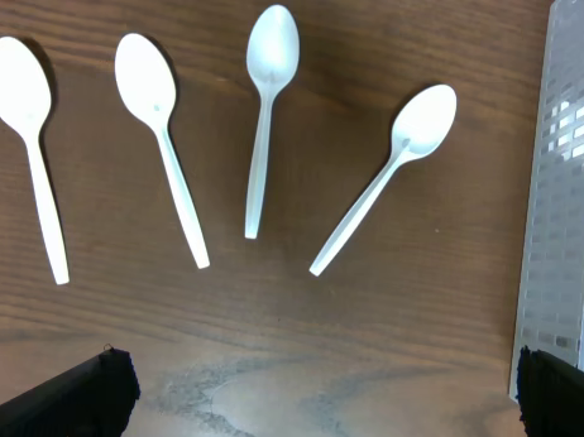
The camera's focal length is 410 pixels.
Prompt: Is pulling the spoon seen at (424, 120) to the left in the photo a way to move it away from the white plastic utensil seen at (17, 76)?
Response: No.

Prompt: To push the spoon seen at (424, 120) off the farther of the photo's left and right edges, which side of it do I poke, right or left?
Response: Right.

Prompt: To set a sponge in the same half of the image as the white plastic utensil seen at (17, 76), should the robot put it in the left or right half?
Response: Left.

